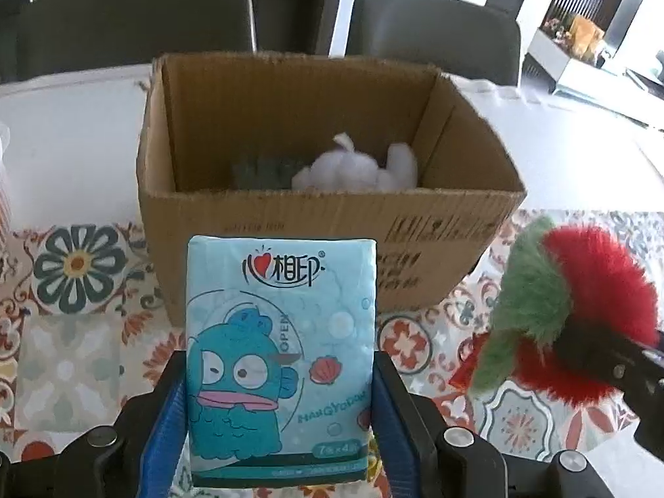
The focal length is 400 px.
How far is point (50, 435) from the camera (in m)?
0.253
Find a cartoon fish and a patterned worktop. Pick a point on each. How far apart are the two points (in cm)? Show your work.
Cartoon fish: pixel (237, 393), depth ~ 10.1 cm
Patterned worktop: pixel (67, 378), depth ~ 28.0 cm
Gap across the image ~ 16.8 cm
Depth gap = 28.0 - 10.1 = 17.9 cm
Distance = sqrt(gap across the image**2 + depth gap**2) = sqrt(16.8**2 + 17.9**2) = 24.5 cm
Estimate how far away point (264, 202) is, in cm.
19.5
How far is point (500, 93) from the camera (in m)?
0.596
